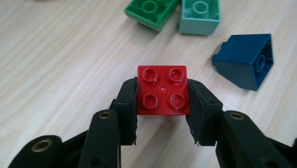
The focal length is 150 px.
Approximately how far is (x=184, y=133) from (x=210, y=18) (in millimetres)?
103

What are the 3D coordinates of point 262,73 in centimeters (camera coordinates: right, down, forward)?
(9.4, -0.8, 12.4)

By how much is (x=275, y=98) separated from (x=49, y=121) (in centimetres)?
18.8

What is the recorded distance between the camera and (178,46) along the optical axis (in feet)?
0.470

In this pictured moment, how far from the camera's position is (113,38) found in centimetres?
14.7

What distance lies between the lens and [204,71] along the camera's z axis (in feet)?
0.442

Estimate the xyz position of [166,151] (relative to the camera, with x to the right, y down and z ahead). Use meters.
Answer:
(0.014, 0.051, 0.114)

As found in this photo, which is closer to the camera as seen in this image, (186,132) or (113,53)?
(186,132)

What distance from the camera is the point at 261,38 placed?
11.0 centimetres

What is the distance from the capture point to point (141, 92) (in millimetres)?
91

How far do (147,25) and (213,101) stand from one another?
8.7 centimetres

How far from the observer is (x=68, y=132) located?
120mm

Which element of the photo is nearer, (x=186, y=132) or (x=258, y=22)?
(x=186, y=132)

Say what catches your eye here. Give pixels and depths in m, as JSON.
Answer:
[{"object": "green brick", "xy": [151, 12], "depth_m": 0.128}, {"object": "dark blue brick", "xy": [247, 60], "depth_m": 0.106}, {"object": "red four-stud brick", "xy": [162, 90], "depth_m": 0.090}, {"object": "mint brick", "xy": [200, 14], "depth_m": 0.129}]

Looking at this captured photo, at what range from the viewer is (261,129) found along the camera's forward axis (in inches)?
4.67

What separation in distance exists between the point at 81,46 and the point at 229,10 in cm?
15.4

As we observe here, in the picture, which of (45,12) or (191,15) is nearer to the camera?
(191,15)

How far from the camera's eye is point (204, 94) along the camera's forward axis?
0.080 meters
